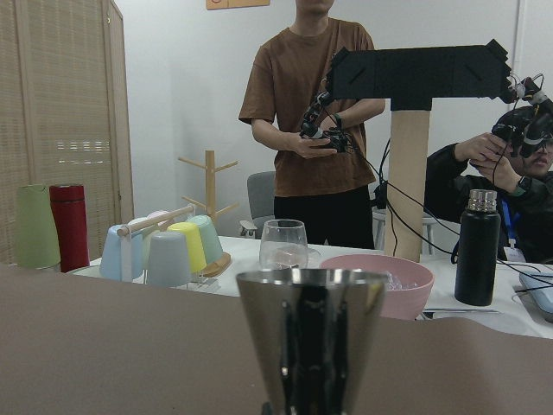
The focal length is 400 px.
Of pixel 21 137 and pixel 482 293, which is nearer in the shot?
pixel 482 293

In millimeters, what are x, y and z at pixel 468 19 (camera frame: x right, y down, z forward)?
(1025, -1017, 2139)

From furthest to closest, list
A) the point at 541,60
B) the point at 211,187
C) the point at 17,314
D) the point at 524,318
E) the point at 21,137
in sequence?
the point at 541,60 > the point at 21,137 > the point at 211,187 > the point at 524,318 > the point at 17,314

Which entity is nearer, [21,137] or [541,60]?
[21,137]

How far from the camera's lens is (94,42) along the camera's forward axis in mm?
1704

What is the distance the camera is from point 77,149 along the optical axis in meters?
1.659

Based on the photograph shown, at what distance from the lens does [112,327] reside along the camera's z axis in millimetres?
473

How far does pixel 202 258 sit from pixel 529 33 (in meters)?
2.188

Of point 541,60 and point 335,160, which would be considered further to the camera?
point 541,60

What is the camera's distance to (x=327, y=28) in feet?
4.661

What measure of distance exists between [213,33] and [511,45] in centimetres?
167.4

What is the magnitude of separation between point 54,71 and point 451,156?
1465mm

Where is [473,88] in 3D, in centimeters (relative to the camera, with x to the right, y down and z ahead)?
(47.7, -29.4, 97.2)

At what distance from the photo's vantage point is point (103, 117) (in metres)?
1.778

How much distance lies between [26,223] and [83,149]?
1078 millimetres

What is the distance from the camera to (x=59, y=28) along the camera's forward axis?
1534 millimetres

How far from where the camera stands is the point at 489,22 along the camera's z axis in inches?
83.35

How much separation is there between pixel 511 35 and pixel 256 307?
2507 mm

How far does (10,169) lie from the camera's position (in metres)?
1.370

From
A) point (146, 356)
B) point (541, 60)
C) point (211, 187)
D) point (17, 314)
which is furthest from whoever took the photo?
point (541, 60)

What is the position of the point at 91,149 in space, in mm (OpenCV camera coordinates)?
(-798, -261, 1728)

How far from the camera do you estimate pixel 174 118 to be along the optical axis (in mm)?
2610

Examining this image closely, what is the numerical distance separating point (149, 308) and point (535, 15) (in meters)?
2.405
